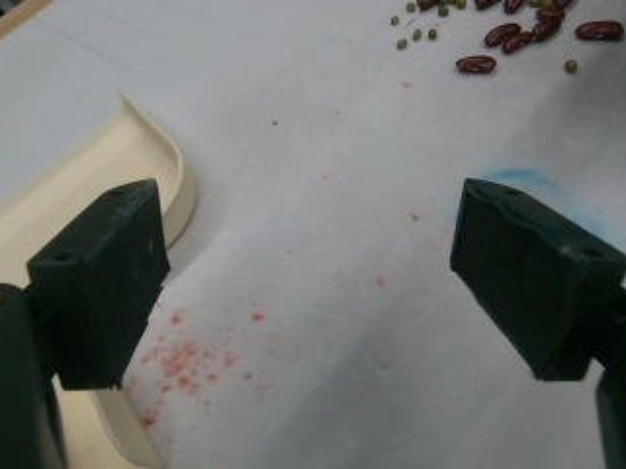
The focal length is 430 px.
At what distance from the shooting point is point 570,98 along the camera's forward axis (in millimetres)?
175

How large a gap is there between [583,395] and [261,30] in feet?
0.765

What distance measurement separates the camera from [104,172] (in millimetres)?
211

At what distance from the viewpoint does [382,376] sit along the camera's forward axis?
13.5 cm

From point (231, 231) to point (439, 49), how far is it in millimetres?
131

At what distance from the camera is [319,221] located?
17.0 cm

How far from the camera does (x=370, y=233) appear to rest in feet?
0.533

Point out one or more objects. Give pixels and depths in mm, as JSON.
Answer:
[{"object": "dustpan", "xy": [20, 225], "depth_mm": 204}]

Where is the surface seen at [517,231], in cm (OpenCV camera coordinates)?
(4.1, -0.1, 8.8)

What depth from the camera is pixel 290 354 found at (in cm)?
14.5

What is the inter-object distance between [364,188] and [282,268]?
0.154 feet

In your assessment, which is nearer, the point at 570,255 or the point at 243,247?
the point at 570,255

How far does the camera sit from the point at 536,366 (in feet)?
0.276

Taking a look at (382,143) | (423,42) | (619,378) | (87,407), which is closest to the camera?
(619,378)

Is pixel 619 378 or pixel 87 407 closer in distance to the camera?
pixel 619 378

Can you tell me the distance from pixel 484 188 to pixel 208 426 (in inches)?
4.39

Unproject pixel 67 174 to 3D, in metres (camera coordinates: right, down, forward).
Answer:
(-0.129, -0.031, 0.215)

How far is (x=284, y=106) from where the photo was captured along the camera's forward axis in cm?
20.9
